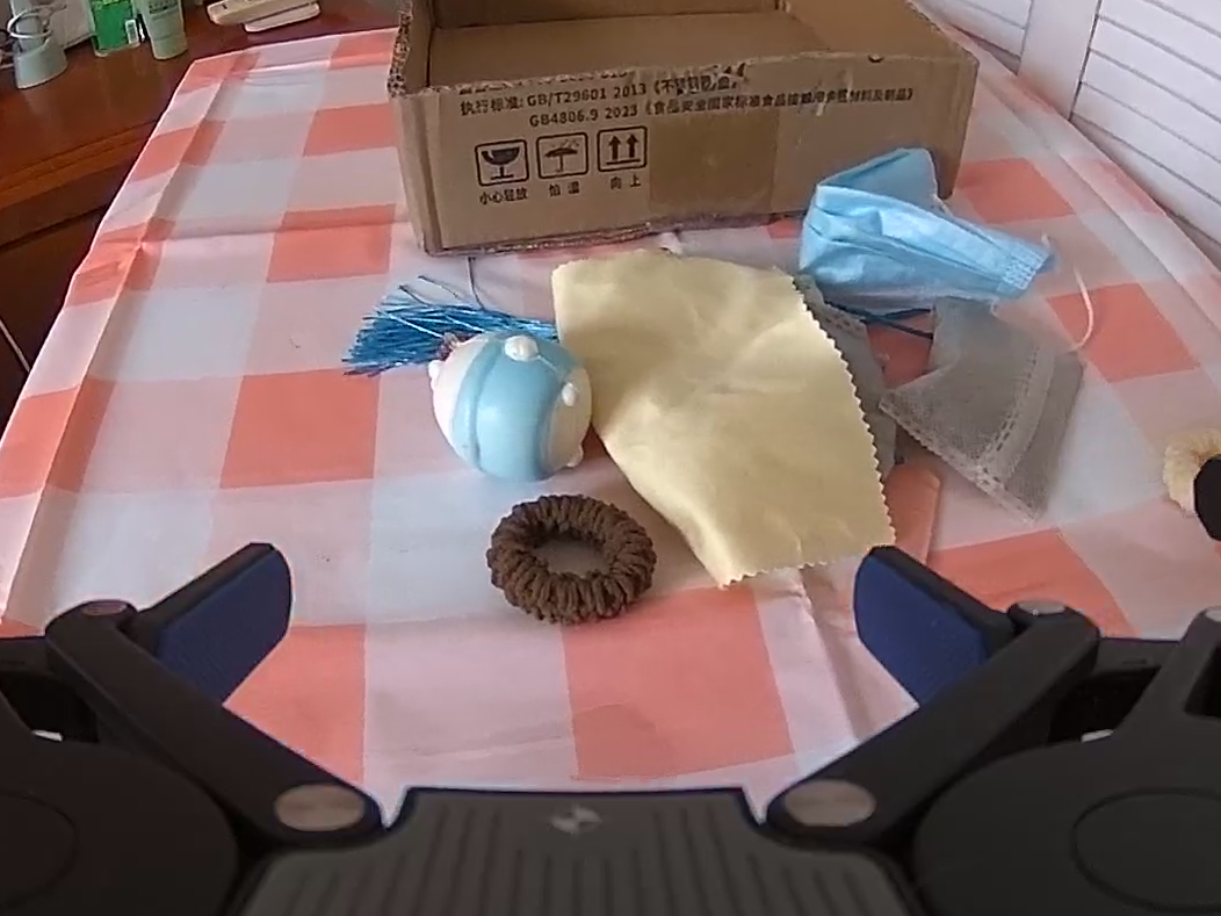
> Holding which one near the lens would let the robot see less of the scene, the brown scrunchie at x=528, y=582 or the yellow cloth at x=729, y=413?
the yellow cloth
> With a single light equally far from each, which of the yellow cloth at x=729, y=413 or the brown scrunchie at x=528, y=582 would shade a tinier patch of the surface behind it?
the brown scrunchie
